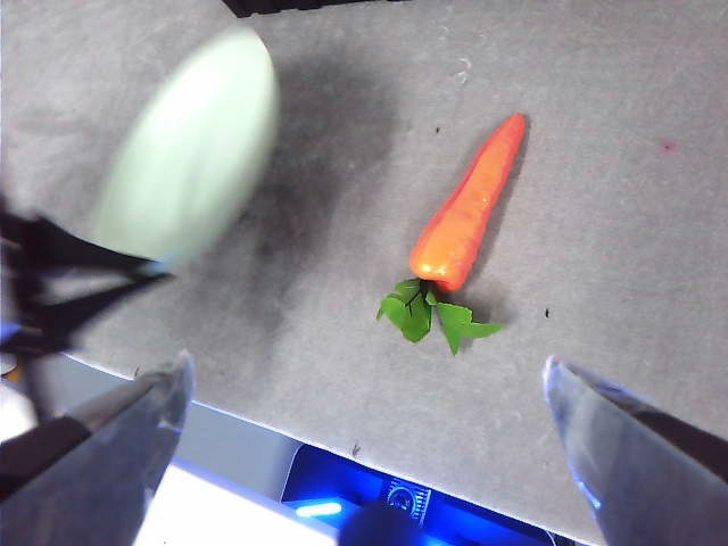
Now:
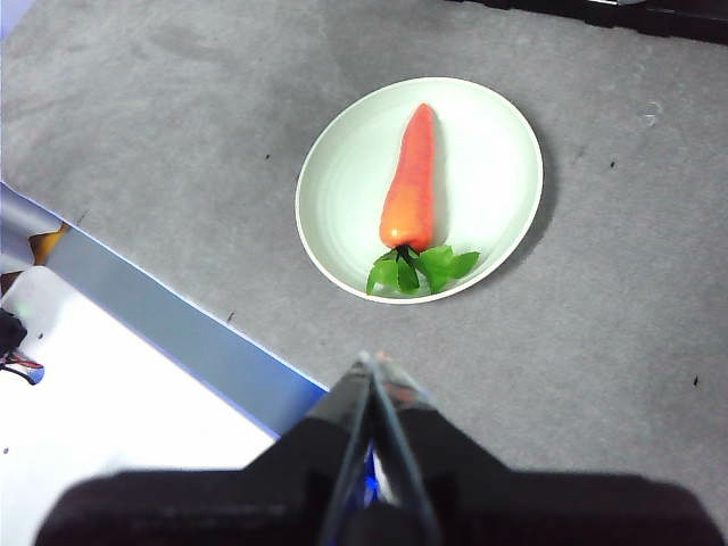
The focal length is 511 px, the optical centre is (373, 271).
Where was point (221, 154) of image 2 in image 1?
hidden
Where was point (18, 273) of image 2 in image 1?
out of view
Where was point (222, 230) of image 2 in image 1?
hidden
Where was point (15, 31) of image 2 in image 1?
out of view
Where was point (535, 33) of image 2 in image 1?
[348, 23]
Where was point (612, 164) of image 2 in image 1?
[437, 129]
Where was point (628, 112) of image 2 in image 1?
[442, 75]
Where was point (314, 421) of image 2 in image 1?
on the gripper
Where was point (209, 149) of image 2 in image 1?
[88, 217]
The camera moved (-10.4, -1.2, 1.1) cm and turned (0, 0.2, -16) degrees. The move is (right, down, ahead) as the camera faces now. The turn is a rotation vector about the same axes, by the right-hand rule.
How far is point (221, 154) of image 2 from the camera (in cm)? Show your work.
Same point in image 1: hidden, so can't triangulate
Estimated depth ≈ 51.4 cm
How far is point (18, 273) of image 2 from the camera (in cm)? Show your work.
Same point in image 1: out of view, so can't triangulate
Estimated depth ≈ 54.7 cm
